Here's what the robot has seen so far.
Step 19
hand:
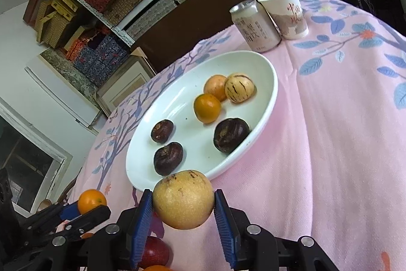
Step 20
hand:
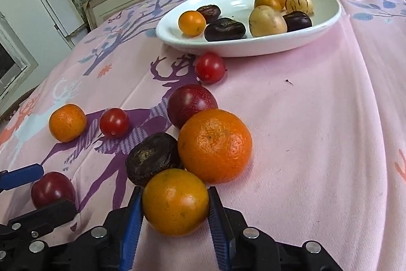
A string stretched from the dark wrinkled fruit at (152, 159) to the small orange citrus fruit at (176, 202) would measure 46 mm.
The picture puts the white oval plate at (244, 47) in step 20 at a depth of 169 mm.
